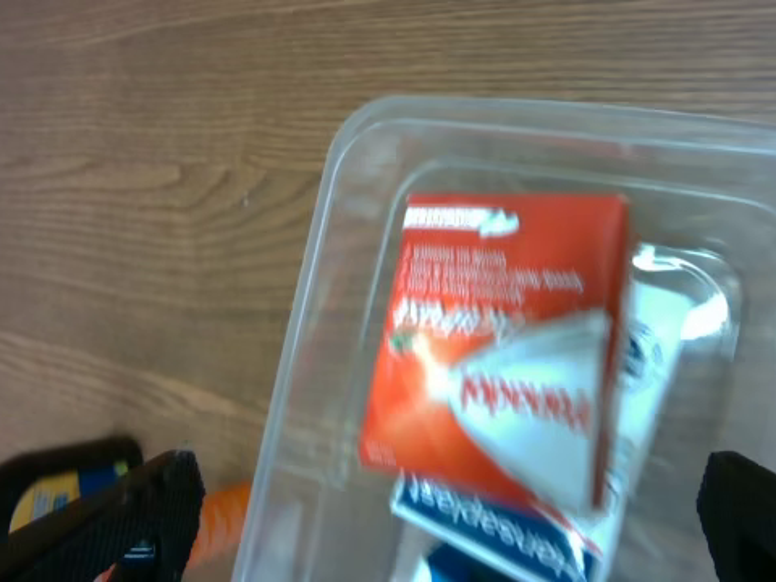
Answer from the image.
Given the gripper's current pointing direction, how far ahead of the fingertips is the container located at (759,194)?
0.120 meters
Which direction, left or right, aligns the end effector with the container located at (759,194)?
Right
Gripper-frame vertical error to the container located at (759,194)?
Up 0.023 meters
